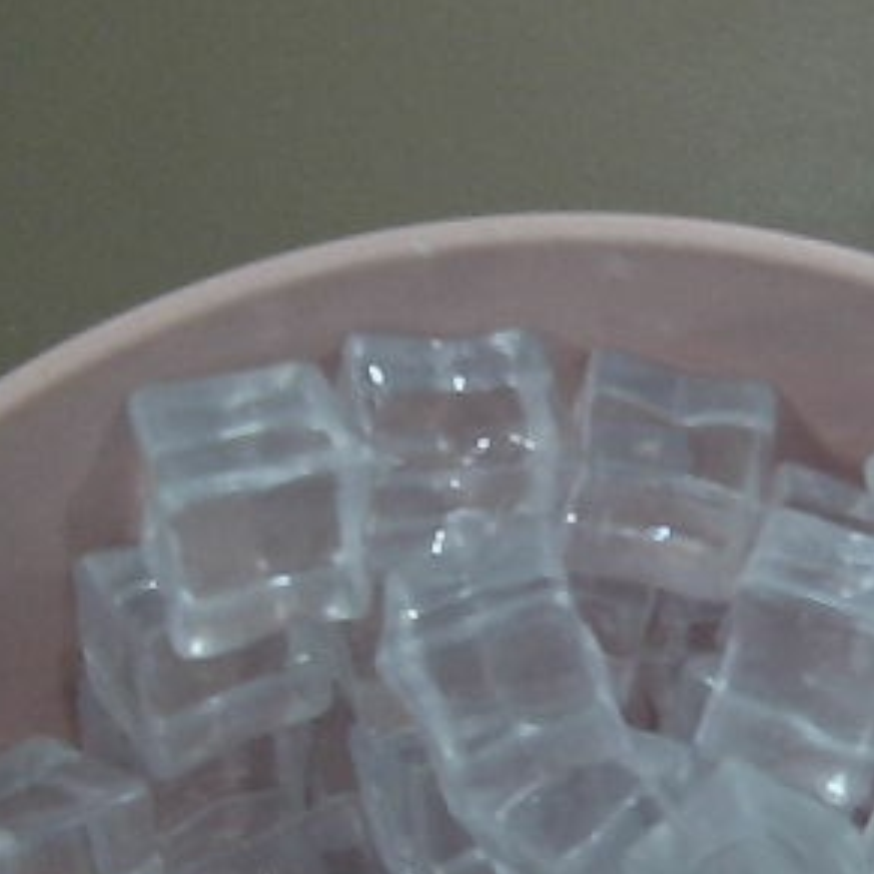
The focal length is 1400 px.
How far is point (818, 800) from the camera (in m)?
0.168
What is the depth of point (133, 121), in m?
0.257
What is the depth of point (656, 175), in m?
0.265
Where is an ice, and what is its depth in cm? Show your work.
Location: (256, 461)
Edge pixels: (235, 374), (278, 632)
Apparent span = sqrt((278 - 235)**2 + (632 - 374)**2) = 262 px
Real span ~ 2.9 cm
Distance from the camera = focal length * real span / apparent span = 1400 * 2.9 / 262 = 15.5 cm
